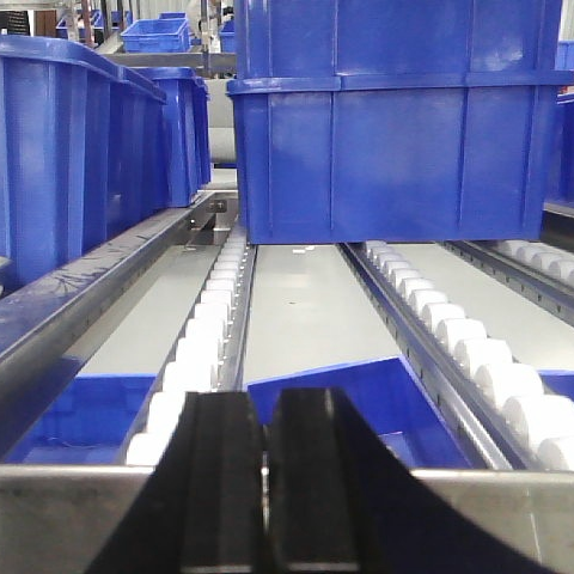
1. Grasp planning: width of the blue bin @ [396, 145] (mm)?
172
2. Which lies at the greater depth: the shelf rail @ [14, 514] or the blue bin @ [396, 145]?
blue bin
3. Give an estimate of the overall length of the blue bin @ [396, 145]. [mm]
333
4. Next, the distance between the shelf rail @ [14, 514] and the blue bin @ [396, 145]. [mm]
549
